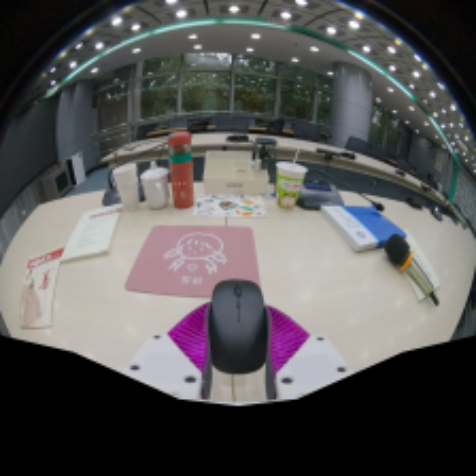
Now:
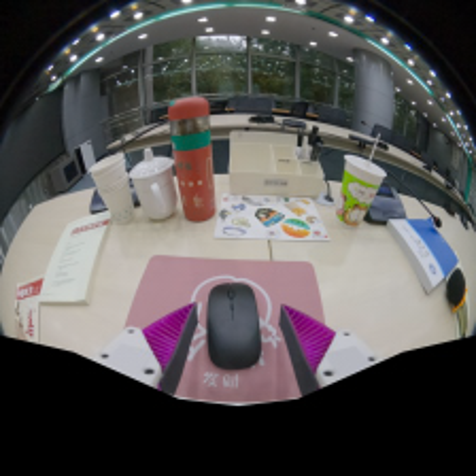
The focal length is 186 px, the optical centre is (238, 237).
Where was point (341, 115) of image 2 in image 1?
[318, 130]
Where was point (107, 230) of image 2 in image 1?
[120, 215]
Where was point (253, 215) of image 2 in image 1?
[218, 205]
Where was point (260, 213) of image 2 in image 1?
[222, 204]
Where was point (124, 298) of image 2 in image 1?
[135, 247]
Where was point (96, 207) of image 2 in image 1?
[107, 201]
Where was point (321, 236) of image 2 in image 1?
[261, 215]
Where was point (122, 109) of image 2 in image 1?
[110, 124]
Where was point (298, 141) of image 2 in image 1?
[253, 156]
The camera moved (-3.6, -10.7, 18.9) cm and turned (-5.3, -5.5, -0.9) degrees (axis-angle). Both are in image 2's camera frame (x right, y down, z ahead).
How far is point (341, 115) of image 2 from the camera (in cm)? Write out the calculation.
Match in image 1: (318, 130)
Lens distortion: too large to triangulate
Depth ~ 235.0 cm
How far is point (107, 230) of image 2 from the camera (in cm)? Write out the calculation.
Match in image 1: (120, 215)
Lens distortion: too large to triangulate
Depth ~ 33.4 cm
